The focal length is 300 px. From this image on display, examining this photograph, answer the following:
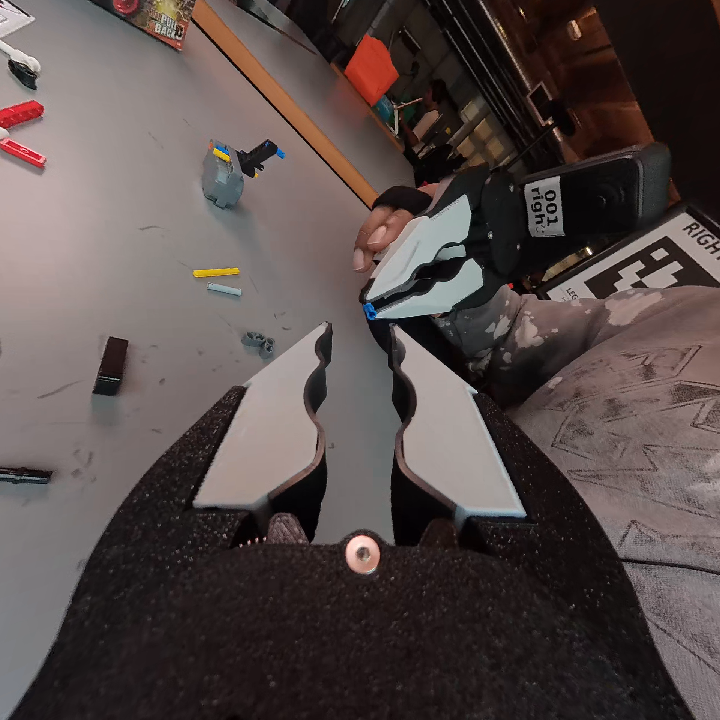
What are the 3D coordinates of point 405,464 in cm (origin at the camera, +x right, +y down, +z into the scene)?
(1.1, 2.5, 7.2)

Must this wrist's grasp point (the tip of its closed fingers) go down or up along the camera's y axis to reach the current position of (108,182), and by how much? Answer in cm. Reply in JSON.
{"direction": "up", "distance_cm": 10.6}

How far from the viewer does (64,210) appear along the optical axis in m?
0.174

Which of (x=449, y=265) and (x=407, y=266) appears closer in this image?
(x=407, y=266)

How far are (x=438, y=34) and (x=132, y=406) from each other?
20.260 feet

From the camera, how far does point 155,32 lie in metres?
0.356

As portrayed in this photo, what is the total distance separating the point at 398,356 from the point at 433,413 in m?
0.033

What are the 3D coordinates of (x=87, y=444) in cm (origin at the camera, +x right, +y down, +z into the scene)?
(-11.4, 3.5, 12.7)

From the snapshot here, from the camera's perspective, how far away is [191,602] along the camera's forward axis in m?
0.046

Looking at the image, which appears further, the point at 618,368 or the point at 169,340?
the point at 618,368

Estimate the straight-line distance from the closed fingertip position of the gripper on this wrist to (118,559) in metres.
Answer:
0.119

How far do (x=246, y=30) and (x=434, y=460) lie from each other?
2.802 ft

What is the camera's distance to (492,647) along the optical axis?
4.2cm

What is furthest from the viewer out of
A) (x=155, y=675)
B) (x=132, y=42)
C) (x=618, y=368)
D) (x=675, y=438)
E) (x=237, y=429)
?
(x=132, y=42)

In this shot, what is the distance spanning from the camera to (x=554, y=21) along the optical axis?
3.947 metres

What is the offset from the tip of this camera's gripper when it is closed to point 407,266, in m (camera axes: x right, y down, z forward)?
(0.028, -0.040, 0.023)

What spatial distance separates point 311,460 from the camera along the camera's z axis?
0.237 feet

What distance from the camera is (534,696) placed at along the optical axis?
3.8 cm

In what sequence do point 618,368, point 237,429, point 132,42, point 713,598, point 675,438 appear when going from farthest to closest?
1. point 132,42
2. point 618,368
3. point 675,438
4. point 713,598
5. point 237,429

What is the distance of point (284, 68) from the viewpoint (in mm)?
625

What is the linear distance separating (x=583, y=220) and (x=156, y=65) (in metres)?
0.463

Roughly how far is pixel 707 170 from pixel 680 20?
4.249 feet

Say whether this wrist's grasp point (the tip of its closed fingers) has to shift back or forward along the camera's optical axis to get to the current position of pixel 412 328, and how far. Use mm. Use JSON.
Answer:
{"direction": "forward", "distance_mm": 247}

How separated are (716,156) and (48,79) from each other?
472.2 cm

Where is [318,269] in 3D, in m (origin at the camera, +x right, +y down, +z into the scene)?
(-0.048, -0.105, 0.350)

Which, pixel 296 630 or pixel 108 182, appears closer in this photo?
pixel 296 630

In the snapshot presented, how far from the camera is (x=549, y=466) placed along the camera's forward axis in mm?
72
